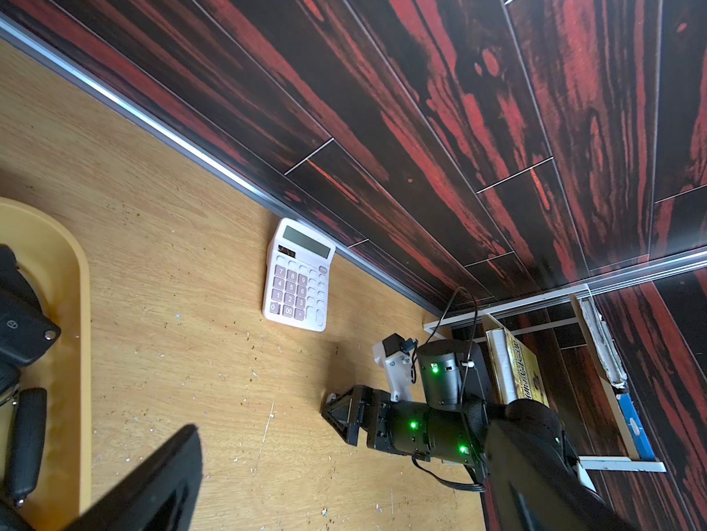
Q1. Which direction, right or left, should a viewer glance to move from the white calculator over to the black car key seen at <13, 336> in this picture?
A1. left

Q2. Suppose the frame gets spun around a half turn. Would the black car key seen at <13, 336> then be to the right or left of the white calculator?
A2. right

